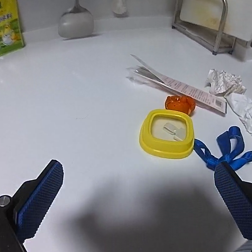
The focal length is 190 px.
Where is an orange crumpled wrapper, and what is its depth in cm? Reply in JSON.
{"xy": [179, 103], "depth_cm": 26.1}
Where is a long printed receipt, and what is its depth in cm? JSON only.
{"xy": [185, 87], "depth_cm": 31.8}
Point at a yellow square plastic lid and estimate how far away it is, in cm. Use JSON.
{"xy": [166, 133], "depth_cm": 25.0}
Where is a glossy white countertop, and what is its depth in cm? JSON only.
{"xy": [46, 103], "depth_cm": 27.7}
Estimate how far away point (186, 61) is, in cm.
42.2
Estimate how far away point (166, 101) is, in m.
0.267
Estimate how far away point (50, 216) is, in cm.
15.3
